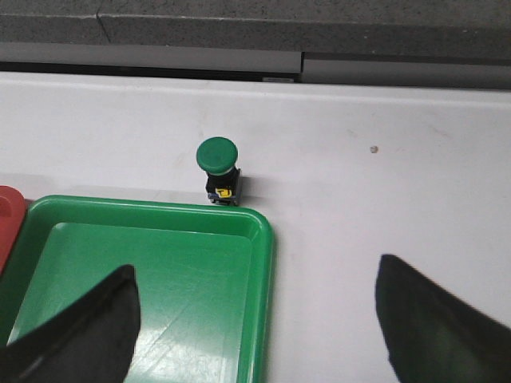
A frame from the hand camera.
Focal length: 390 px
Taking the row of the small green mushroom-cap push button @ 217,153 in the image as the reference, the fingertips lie below it.
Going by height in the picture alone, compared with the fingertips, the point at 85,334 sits lower.
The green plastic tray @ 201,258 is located 28cm from the end effector's fingertips.
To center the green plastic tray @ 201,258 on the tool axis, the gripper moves 6cm to the left and 14cm down.
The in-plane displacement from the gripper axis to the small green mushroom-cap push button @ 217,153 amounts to 4cm to the left and 3cm down.
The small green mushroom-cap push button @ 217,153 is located 25cm from the end effector's fingertips.
